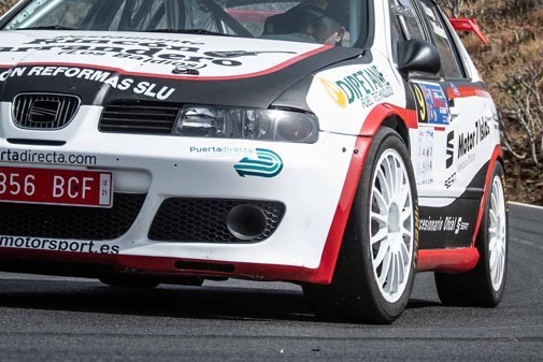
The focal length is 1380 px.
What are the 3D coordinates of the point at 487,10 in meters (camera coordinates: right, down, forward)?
(4.81, -3.81, 30.65)

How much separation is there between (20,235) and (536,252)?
6978mm

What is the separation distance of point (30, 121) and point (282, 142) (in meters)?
0.96

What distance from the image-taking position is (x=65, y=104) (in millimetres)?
5256

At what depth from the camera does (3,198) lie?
17.2 ft

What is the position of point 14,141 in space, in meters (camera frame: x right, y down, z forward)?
(-0.97, -0.15, 5.23)

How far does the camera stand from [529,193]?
68.3 feet

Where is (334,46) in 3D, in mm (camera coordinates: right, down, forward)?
(277, -586, 6015)

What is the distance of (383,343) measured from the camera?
4767 mm

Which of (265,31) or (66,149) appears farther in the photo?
(265,31)

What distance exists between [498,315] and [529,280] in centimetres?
261

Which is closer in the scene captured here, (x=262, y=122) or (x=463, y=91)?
(x=262, y=122)

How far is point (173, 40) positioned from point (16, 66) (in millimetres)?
836

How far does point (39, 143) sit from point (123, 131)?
319 millimetres

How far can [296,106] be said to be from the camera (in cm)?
525

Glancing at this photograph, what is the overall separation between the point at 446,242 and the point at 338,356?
2653 millimetres

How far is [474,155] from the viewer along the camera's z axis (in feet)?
24.2

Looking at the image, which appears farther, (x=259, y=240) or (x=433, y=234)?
(x=433, y=234)

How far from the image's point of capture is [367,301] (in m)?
5.37

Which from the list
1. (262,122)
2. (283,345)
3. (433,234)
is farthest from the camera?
(433,234)

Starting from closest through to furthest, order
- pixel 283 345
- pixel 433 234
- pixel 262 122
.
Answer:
pixel 283 345, pixel 262 122, pixel 433 234

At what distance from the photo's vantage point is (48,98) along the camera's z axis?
528cm

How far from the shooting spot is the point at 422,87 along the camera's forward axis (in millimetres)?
6586
